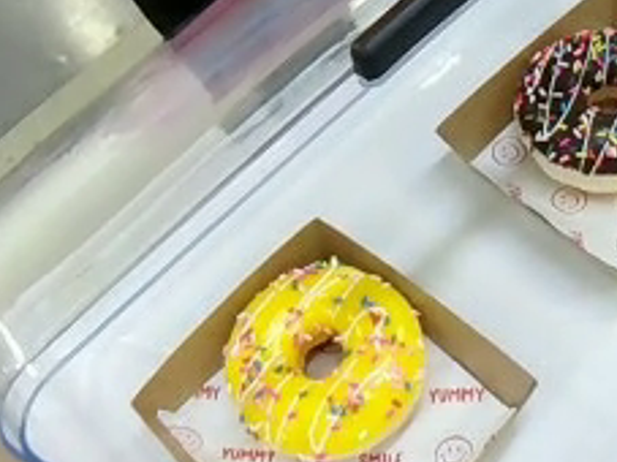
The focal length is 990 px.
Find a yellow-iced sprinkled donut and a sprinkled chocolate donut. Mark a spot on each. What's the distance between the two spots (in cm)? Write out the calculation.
Yellow-iced sprinkled donut: pixel (343, 308), depth: about 44.7 cm
Sprinkled chocolate donut: pixel (604, 107), depth: about 48.4 cm
Offset in the image plane: about 15.7 cm
Depth offset = 48.4 - 44.7 = 3.7 cm
Distance = sqrt(offset in the image plane^2 + depth offset^2) = sqrt(15.7^2 + 3.7^2) = 16.1 cm
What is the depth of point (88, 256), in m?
0.315
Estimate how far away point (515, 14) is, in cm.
57.0
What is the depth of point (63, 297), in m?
0.309
